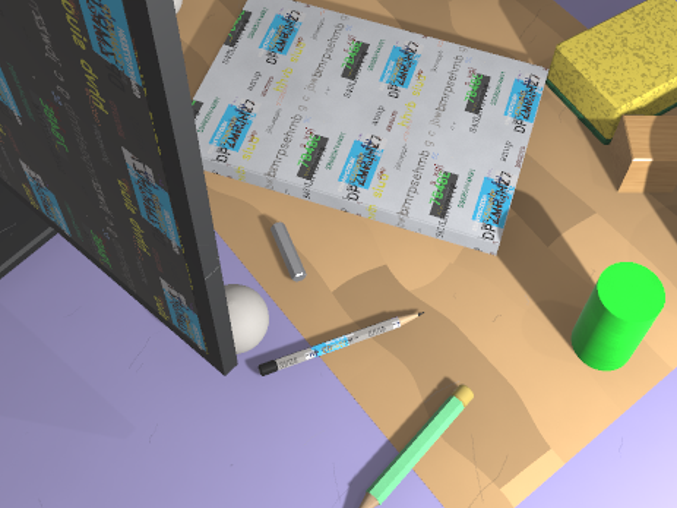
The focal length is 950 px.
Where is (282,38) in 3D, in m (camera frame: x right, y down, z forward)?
(-0.039, -0.151, 0.661)

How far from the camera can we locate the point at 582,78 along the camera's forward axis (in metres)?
0.62

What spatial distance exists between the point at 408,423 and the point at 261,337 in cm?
9.6

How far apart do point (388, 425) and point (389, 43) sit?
0.903 ft

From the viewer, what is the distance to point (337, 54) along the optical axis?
0.65 m

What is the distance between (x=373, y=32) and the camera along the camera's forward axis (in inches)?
26.20

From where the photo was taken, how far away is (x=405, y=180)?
601mm

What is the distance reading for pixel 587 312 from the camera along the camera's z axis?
1.729ft

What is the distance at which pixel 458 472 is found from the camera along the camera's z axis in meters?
0.52

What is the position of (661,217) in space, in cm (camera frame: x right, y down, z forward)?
(21.1, -2.4, 60.7)

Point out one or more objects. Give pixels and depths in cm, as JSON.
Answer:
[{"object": "cylinder", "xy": [617, 315], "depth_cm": 49.9}, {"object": "cube", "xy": [648, 154], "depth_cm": 58.7}]

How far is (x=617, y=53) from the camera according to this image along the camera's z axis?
625mm

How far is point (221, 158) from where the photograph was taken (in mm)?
607
